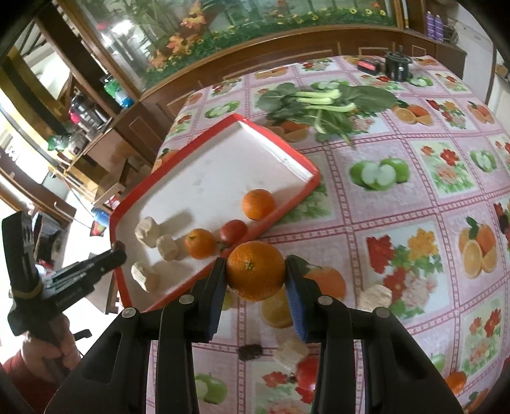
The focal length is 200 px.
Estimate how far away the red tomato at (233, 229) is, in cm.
21.4
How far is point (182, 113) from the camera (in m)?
0.441
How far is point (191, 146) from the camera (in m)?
0.306
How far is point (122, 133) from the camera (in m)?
1.014
